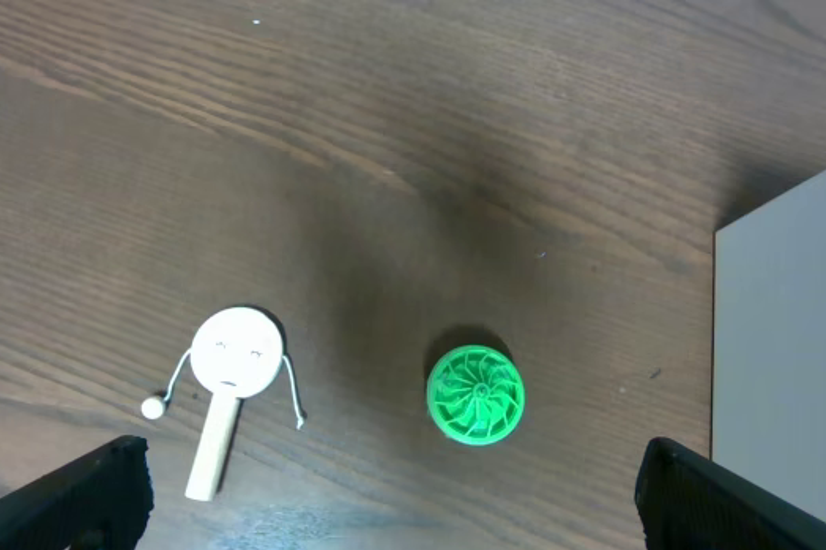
Prompt: If you tore the picture into two strips with a vertical tear separating the green ribbed disc from the white rattle, which strip would the green ribbed disc be on, the right or left strip?
Response: Right

Prompt: From the camera's view, to catch the white rattle before it topples sideways into the green ribbed disc, put the support on its left or right side?
Response: Right

